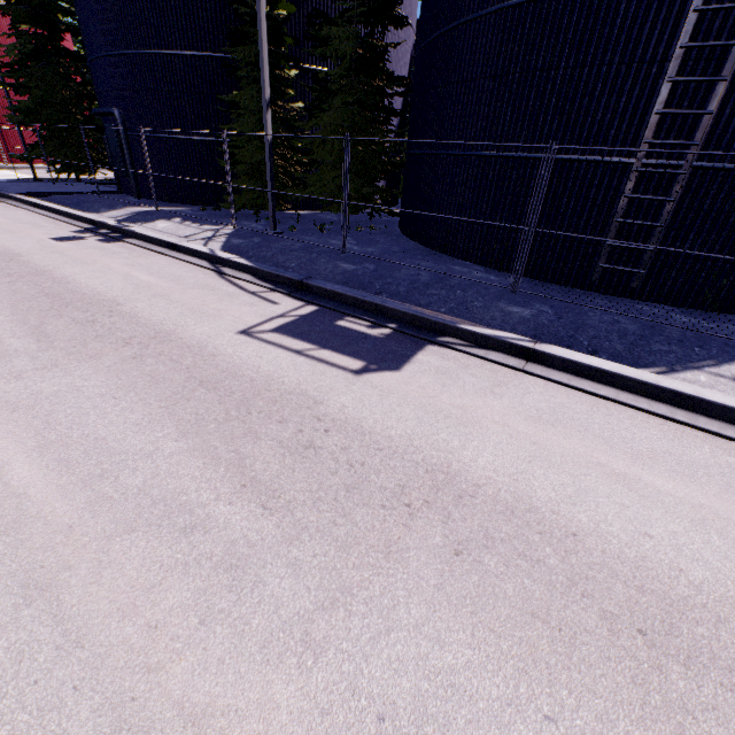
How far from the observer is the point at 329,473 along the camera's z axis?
362 cm

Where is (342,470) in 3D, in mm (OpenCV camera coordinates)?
(-247, 1028, 3674)

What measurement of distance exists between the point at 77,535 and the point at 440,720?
9.47ft

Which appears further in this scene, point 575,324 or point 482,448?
point 575,324

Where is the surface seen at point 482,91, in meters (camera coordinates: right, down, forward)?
(3.10, -7.42, 9.88)

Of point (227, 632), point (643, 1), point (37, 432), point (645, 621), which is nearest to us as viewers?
point (227, 632)

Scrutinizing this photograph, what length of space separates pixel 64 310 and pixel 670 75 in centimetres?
1227

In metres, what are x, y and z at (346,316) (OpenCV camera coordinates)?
(-0.42, -1.01, 7.26)

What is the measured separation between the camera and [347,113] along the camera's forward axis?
1397 centimetres

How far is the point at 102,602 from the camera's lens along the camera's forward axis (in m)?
2.48

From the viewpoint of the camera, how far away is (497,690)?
2201 mm

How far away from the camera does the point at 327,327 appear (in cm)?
671

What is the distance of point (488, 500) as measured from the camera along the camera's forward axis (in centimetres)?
346

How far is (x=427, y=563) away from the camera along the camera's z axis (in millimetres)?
2875

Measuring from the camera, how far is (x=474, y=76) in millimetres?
10008

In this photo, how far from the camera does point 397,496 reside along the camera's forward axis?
3.43 metres

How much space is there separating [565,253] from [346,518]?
30.5 feet

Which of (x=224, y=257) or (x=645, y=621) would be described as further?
(x=224, y=257)

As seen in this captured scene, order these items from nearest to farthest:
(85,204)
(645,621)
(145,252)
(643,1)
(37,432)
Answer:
(645,621), (37,432), (643,1), (145,252), (85,204)

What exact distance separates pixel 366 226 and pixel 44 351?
40.3 feet

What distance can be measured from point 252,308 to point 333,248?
17.0 feet

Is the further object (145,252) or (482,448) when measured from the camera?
(145,252)

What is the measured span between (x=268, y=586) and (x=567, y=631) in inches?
82.8
